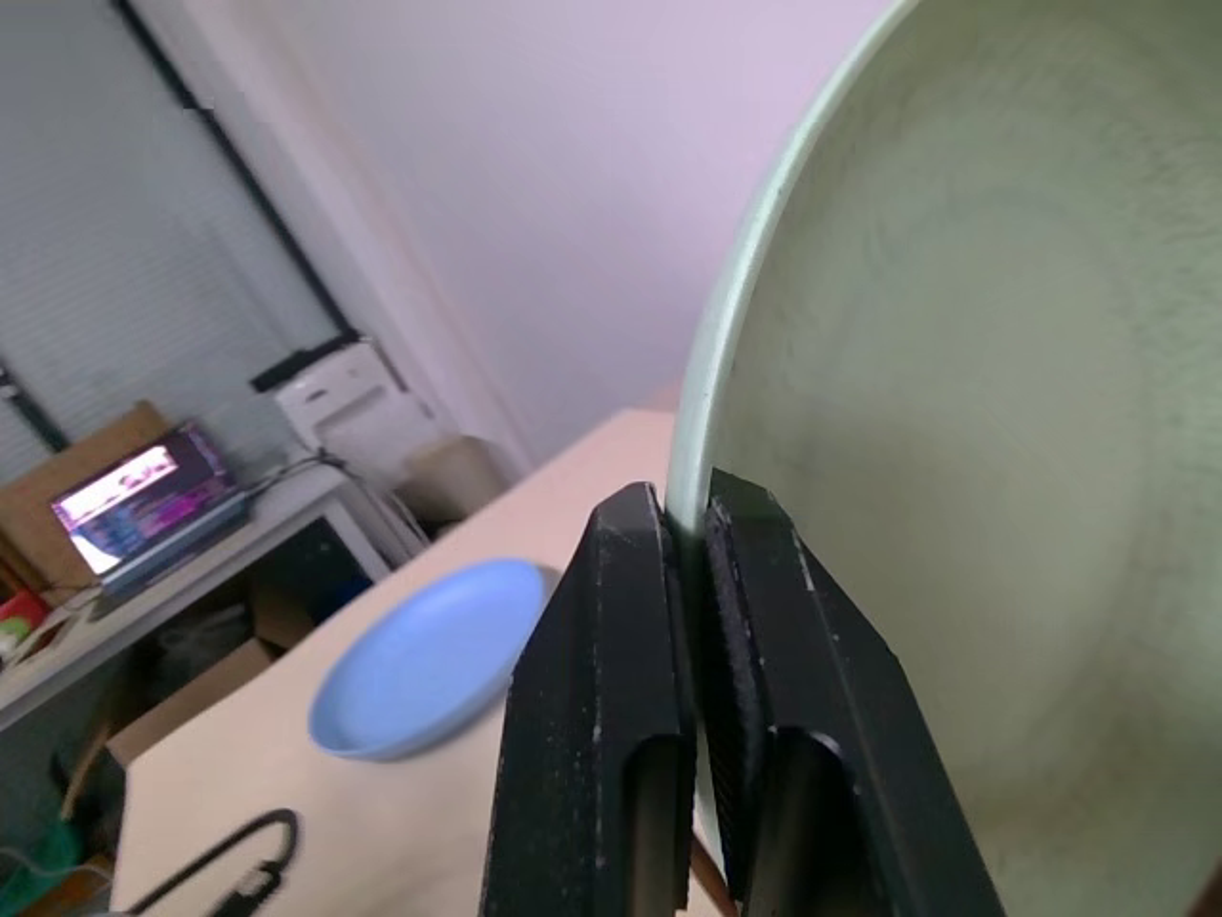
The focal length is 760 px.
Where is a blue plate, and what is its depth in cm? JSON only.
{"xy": [493, 606], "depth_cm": 63.7}
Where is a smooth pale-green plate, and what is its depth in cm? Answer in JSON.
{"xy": [961, 339], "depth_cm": 13.1}
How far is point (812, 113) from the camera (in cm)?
8.2
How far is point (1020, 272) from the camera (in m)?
0.136
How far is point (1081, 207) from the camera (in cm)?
14.0
